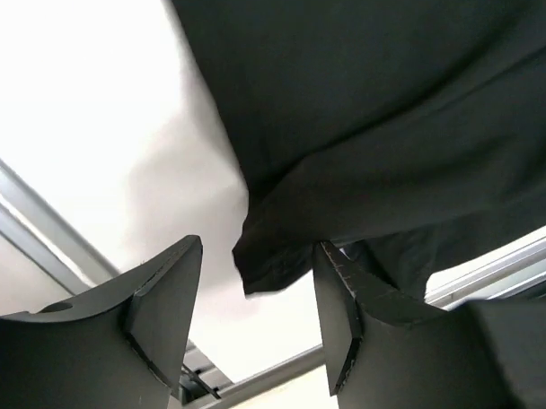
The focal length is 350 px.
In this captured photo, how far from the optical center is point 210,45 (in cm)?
13.5

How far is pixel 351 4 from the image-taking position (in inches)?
5.33

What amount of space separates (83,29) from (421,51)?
135mm

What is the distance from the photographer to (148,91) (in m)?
0.14

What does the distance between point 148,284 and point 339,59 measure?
0.377 feet

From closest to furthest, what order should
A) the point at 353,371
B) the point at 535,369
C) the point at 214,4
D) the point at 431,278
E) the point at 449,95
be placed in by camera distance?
the point at 535,369 → the point at 353,371 → the point at 214,4 → the point at 449,95 → the point at 431,278

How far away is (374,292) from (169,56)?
0.12 metres

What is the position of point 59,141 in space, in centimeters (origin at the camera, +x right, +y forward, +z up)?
(-8.9, 14.5, 2.6)

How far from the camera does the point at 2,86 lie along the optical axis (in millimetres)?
130

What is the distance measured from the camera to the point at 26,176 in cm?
15.0

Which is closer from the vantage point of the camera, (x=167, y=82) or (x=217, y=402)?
(x=167, y=82)

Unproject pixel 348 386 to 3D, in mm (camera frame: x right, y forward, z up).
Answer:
(17, 81, -42)

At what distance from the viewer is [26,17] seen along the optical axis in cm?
12.1

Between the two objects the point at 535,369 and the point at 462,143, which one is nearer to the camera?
the point at 535,369

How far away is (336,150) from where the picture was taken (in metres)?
0.17

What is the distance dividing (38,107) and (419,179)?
172mm

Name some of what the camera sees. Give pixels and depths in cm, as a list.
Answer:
- trousers (275,256): 16.5 cm

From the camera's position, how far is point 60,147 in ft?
0.48
